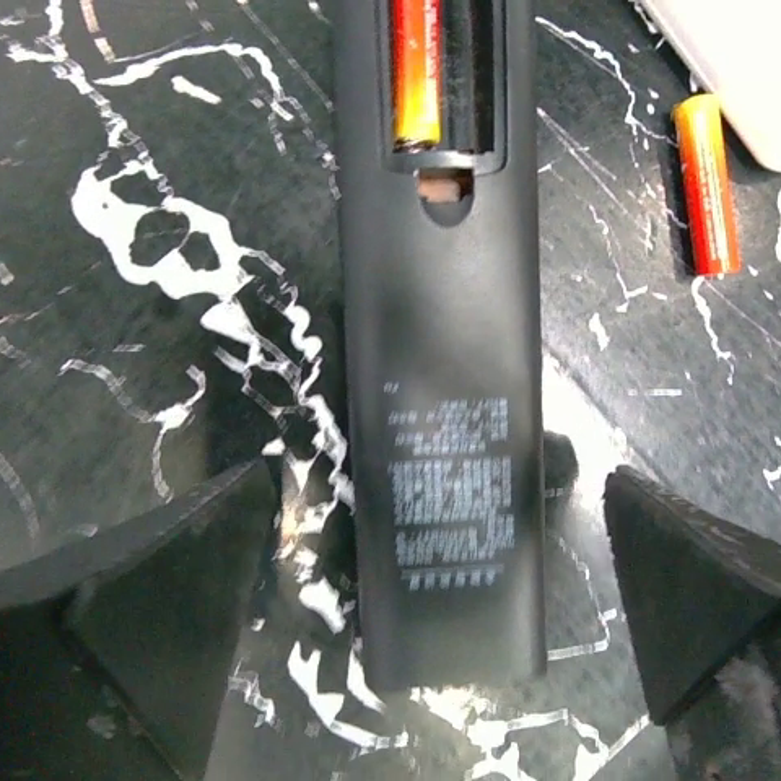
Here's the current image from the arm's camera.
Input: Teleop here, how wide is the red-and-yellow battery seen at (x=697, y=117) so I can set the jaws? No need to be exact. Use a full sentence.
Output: From the image, the width of the red-and-yellow battery seen at (x=697, y=117) is estimated at 1 cm.
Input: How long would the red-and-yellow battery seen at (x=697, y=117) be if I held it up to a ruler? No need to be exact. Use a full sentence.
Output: The length of the red-and-yellow battery seen at (x=697, y=117) is about 4 cm.
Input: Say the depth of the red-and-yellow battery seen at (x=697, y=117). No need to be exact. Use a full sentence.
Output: The distance from the camera to the red-and-yellow battery seen at (x=697, y=117) is 15 cm.
